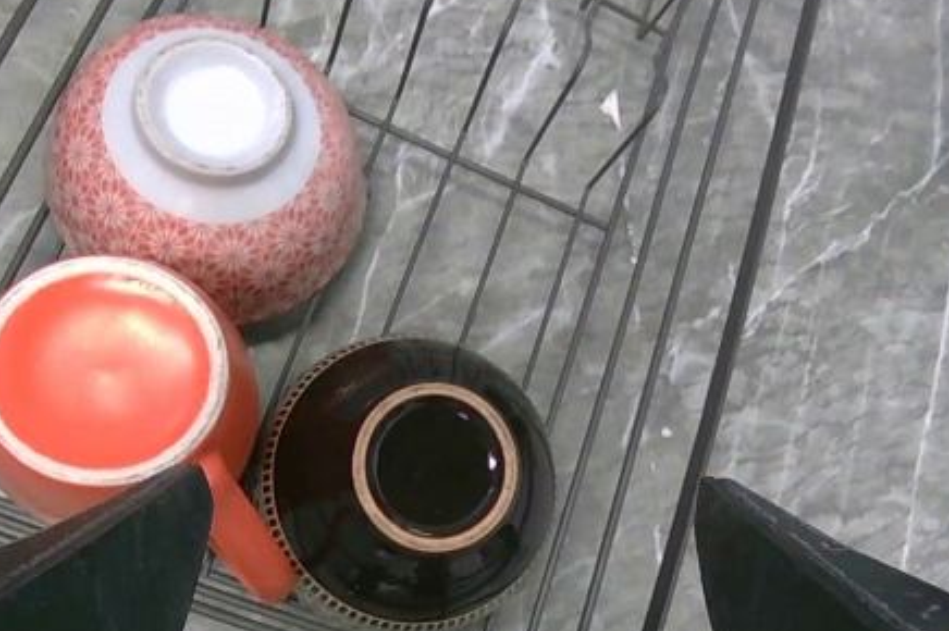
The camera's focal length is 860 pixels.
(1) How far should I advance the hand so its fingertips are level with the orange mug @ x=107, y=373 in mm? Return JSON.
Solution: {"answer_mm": 50}
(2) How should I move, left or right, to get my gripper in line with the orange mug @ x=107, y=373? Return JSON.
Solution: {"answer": "left"}
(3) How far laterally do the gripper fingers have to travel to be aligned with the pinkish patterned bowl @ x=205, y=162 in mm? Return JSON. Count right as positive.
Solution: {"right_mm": -84}
